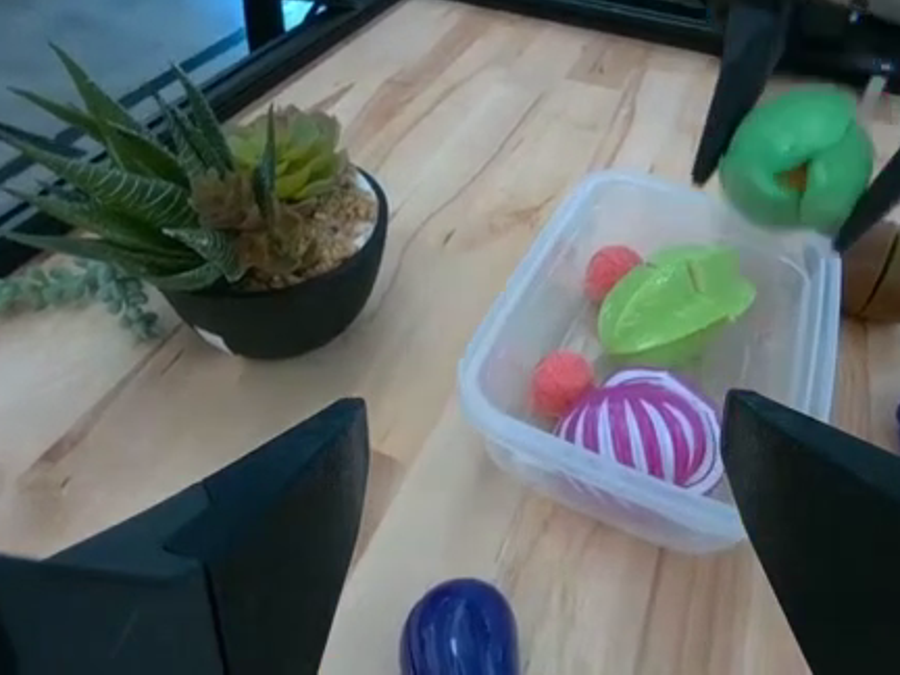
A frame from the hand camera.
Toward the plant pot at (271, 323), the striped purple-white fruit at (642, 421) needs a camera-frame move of 14 cm left, 3 cm up and 3 cm forward.
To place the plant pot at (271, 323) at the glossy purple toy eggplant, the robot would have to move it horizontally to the right in the image.
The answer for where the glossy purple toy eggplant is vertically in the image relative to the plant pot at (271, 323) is down.
